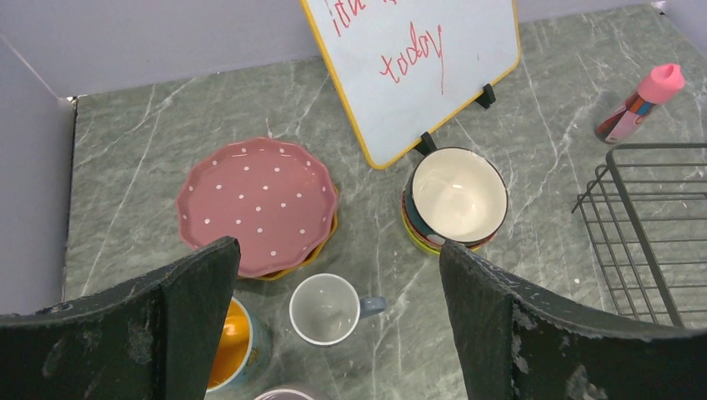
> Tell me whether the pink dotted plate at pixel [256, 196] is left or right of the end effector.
left
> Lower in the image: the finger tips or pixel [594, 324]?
pixel [594, 324]
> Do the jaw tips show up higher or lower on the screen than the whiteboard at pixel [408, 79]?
lower
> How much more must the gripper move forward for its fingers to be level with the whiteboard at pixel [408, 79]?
35.4 cm
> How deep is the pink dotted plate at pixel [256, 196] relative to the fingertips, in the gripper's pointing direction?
21.9 cm
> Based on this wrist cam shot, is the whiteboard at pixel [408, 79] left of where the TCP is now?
no
